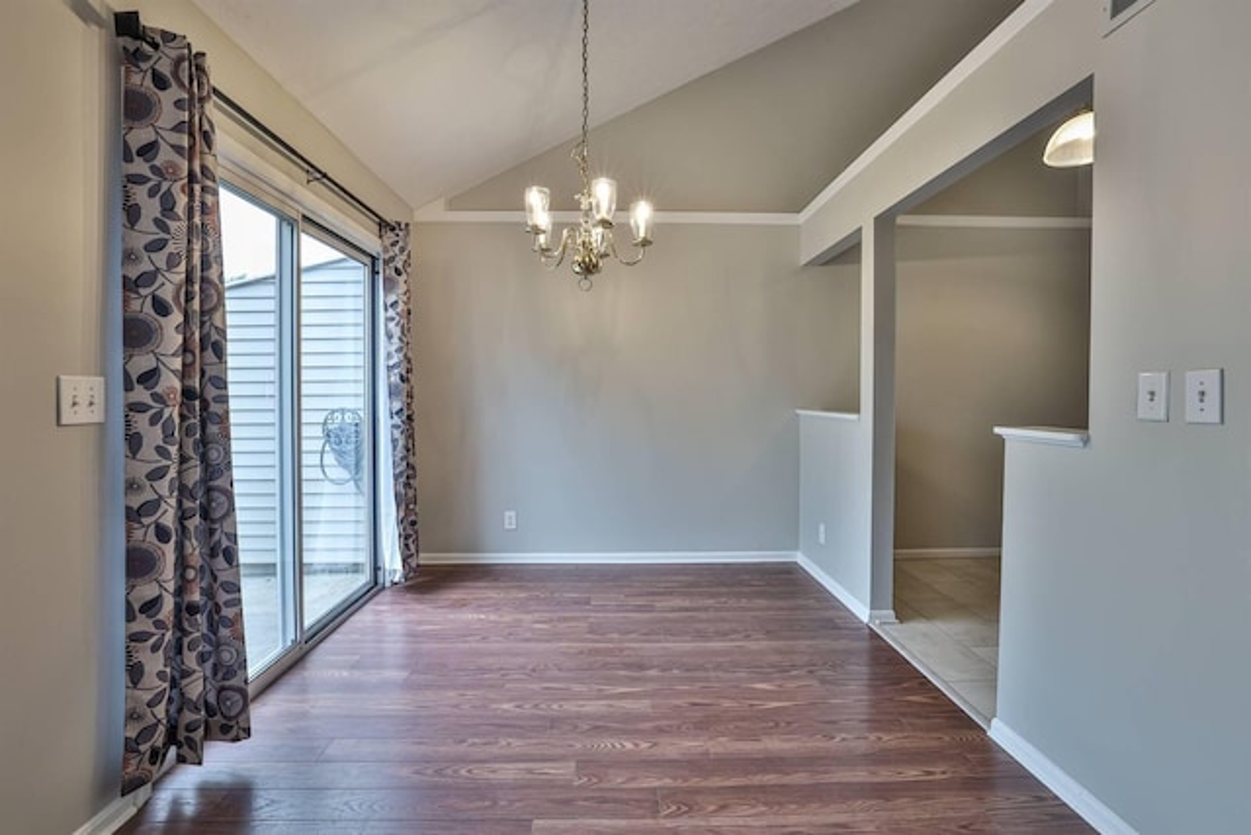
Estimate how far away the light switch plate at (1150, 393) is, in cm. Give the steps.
Edge pixels: (1152, 371), (1152, 421)
Actual span ≈ 12.6 cm
Span in pixels = 421 - 371 = 50 px
Focal length ≈ 580 px
Distance from the camera = focal length * actual span / span in pixels = 580 * 12.6 / 50 = 146.2 cm
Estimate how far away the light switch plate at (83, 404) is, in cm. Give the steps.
Edge pixels: (80, 375), (80, 426)
Actual span ≈ 13.5 cm
Span in pixels = 426 - 375 = 51 px
Distance from the camera = focal length * actual span / span in pixels = 580 * 13.5 / 51 = 153.5 cm
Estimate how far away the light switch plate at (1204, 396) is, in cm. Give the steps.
Edge pixels: (1204, 369), (1204, 424)
Actual span ≈ 12.8 cm
Span in pixels = 424 - 369 = 55 px
Distance from the camera = focal length * actual span / span in pixels = 580 * 12.8 / 55 = 135.0 cm
